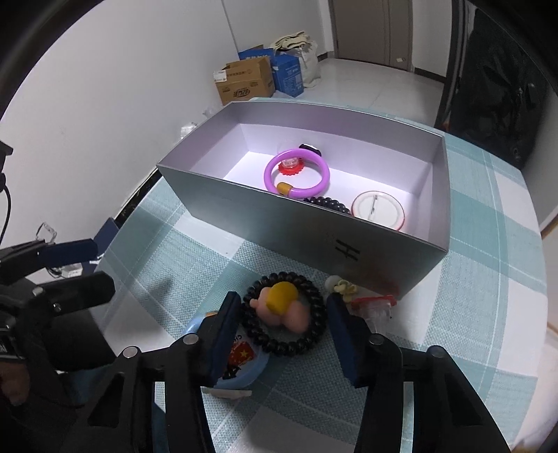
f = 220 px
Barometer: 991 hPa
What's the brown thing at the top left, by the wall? A cardboard box
How far away does the grey box at <279, 223> sit from the point where this was shot (mm)? Format: JSON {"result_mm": 111}
What's the as-the-crow-flies distance from the red-rimmed trinket at <289, 169> to the round white badge at <378, 211> (mm)? Format: JSON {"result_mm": 85}
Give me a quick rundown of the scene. A table with a checked blue-green and white cloth holds an open grey box with a few small items in it, including a purple ring. Black gripper fingers are down near a dark beaded loop and other trinkets in front of the box. Behind the table there's a tiled floor, with a brown carton and a blue box near the white wall.
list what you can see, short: Grey open box, purple ring, round red-rimmed item, dark beaded loop, small trinkets, checked cloth, brown carton, blue box, black gripper
I'd like the distance from the camera to pixel <329, 139>. I need it in mm. Format: JSON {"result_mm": 157}
I'm wondering how far the checked tablecloth at <167, 258> is from the small pale charm at <340, 285>. I need it in mm. Format: JSON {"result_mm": 137}
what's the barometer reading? 991 hPa
